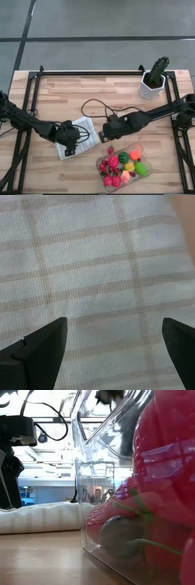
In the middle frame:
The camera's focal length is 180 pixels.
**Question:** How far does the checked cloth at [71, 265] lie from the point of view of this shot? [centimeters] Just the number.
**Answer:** 12.0

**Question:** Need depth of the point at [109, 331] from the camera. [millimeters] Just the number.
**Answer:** 119

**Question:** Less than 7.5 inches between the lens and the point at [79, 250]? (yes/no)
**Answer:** yes

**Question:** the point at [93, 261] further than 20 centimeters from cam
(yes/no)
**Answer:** no

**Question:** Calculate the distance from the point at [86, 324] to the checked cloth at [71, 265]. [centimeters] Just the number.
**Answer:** 4.1

